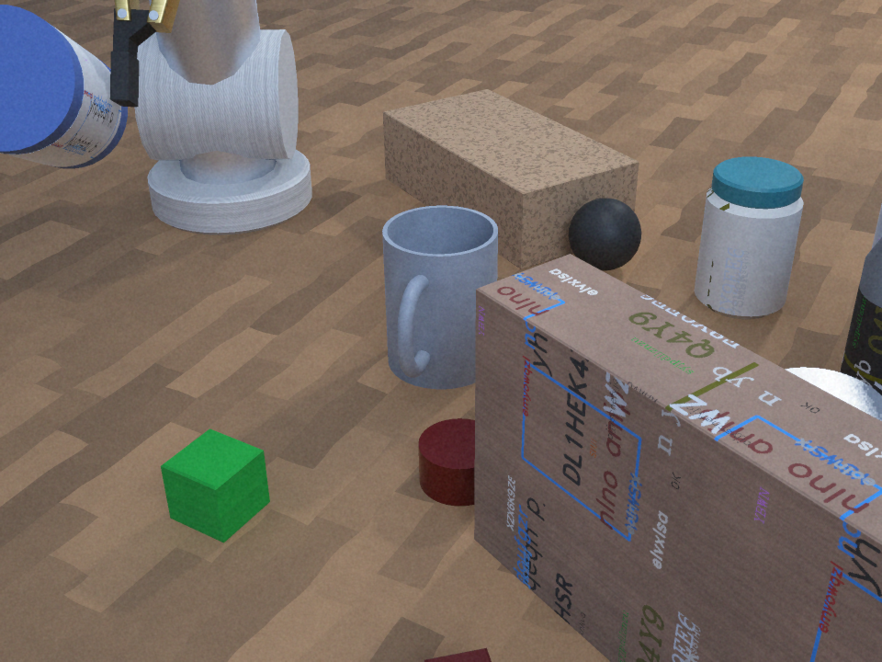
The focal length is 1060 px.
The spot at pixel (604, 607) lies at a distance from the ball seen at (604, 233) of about 37.4 cm.
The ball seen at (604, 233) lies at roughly 80.2 cm from the camera.
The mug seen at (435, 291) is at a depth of 66.1 cm.
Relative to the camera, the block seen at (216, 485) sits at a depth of 55.6 cm.
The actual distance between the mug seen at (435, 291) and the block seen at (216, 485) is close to 18.8 cm.
